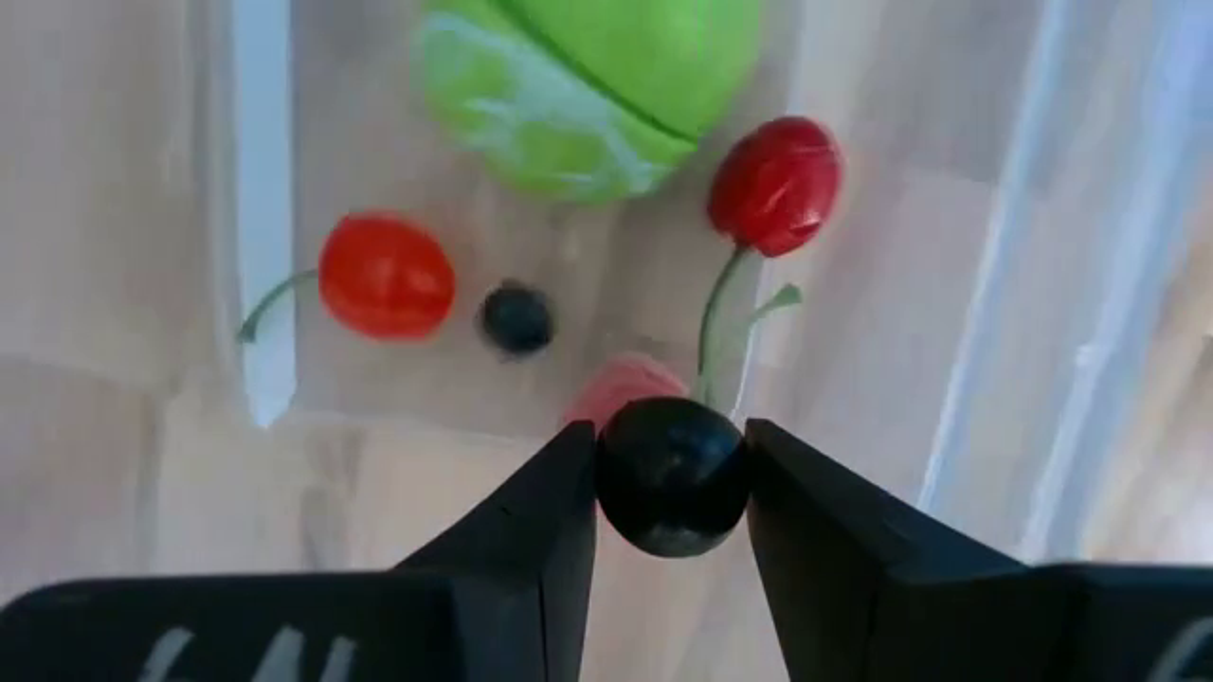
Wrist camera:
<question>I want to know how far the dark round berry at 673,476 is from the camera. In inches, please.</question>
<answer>3.5 in</answer>
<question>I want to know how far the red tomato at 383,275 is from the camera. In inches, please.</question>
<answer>4.8 in</answer>
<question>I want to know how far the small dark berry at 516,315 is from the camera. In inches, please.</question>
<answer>5.1 in</answer>
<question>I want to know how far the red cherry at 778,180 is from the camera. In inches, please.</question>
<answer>4.5 in</answer>
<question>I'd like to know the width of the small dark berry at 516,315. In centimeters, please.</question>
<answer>1.6 cm</answer>
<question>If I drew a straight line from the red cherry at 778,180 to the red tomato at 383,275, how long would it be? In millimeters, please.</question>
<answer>79 mm</answer>
